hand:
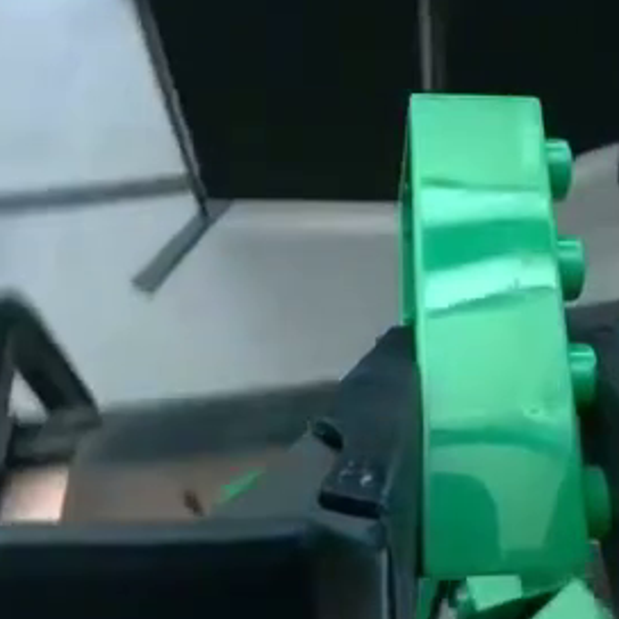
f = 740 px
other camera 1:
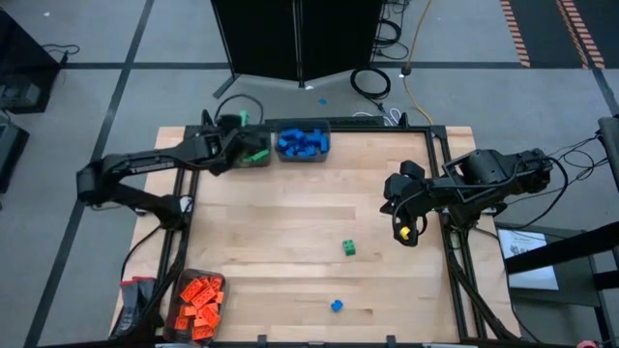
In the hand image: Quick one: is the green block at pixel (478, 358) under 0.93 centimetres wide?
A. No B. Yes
A
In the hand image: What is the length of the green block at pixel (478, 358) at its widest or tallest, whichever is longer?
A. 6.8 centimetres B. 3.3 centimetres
A
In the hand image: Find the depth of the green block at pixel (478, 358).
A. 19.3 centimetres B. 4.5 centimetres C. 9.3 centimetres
C
